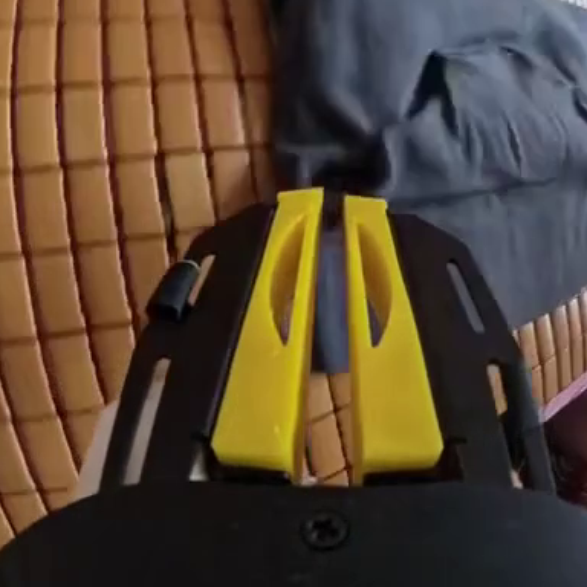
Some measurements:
the depth at the spot at pixel (492, 558)?
Answer:
4.9 cm.
Judging from the image, how far is the spot at pixel (74, 401) from the spot at pixel (430, 205)?
Answer:
26.7 cm.
The spot at pixel (416, 204) — depth?
Answer:
29.4 cm.
Next, the distance between the spot at pixel (554, 531) and the spot at pixel (75, 124).
Answer:
25.8 cm.
Which is closer to where the photo was taken from, the spot at pixel (75, 124) or the spot at pixel (554, 531)?
Answer:
The spot at pixel (554, 531).
